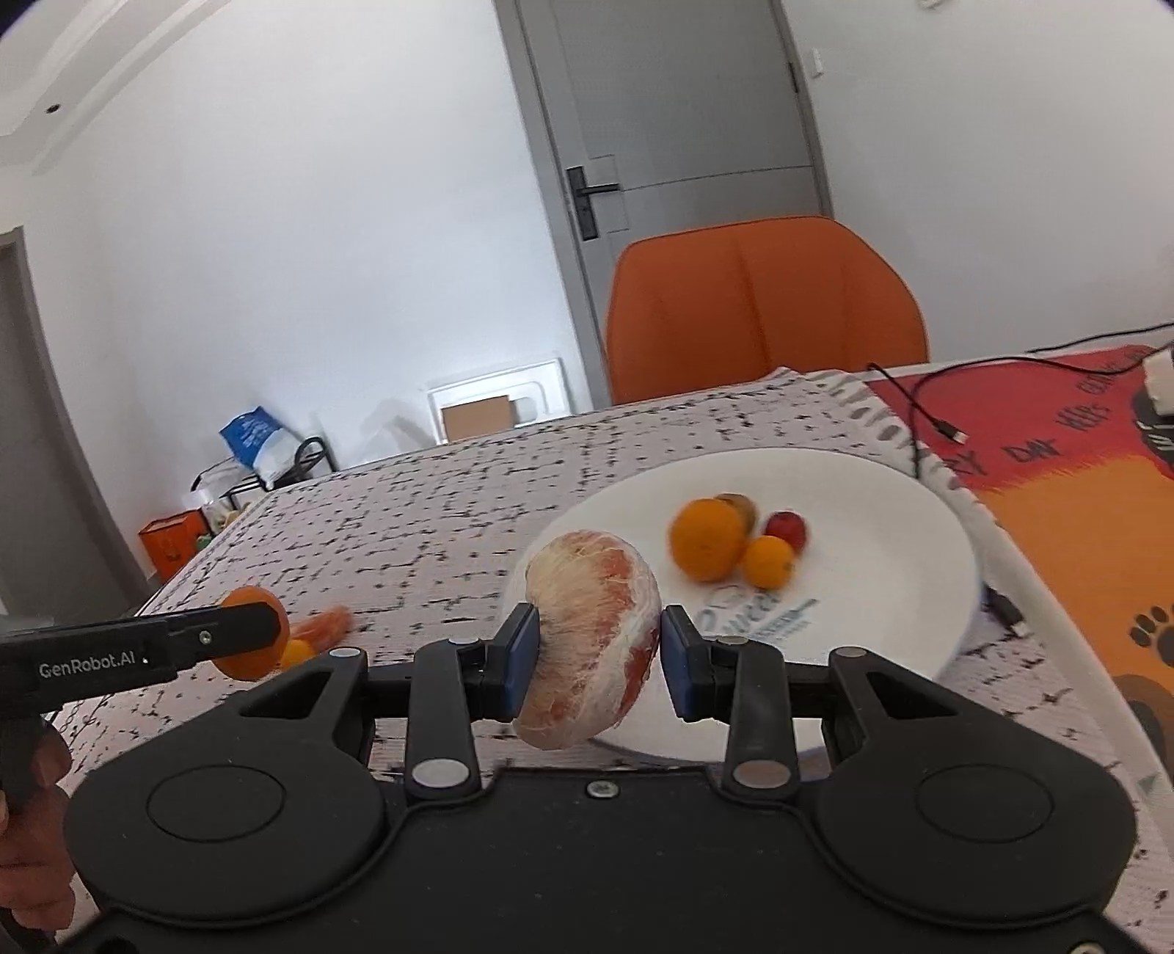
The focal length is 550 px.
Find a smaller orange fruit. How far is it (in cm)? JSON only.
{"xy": [767, 561], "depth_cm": 24.0}
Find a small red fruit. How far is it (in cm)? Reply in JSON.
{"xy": [785, 528], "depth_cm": 25.8}
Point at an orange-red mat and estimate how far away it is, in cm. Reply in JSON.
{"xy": [1063, 470], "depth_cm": 27.5}
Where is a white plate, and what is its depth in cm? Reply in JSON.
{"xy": [880, 587], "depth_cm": 21.9}
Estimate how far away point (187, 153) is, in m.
1.340
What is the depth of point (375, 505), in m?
0.462
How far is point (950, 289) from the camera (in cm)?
96.1
